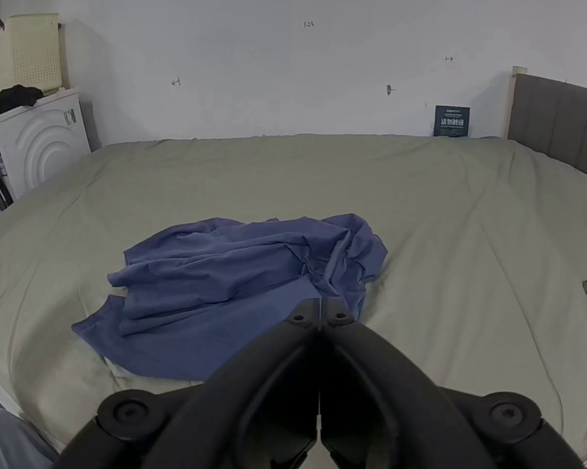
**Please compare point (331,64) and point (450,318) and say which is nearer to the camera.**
point (450,318)

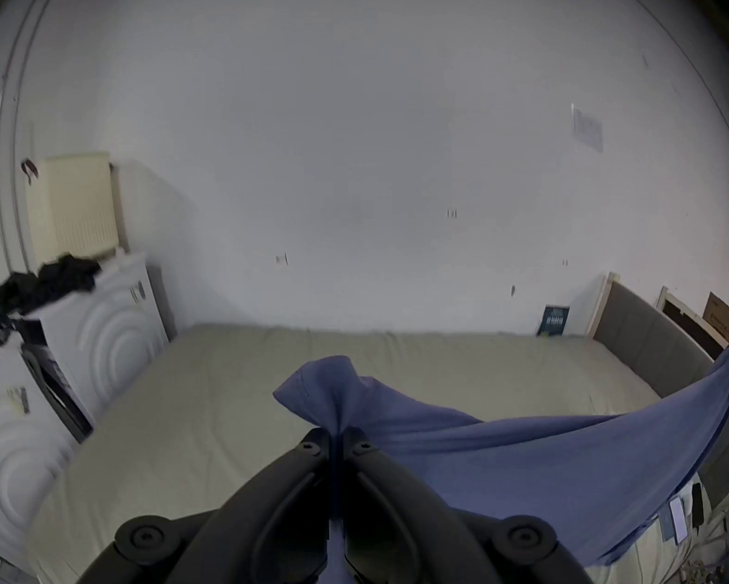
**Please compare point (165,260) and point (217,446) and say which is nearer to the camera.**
point (217,446)

